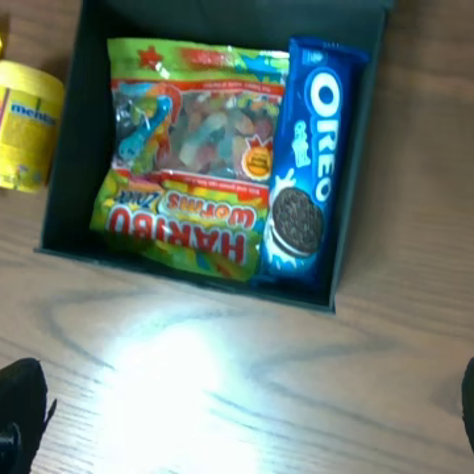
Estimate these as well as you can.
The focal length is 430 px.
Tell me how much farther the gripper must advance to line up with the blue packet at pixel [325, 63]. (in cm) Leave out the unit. 24.0
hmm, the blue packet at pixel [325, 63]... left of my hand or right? right
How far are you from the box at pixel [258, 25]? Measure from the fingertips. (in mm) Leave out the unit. 259
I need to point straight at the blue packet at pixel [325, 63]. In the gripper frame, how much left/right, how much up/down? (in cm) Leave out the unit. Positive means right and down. [5.2, -5.7]
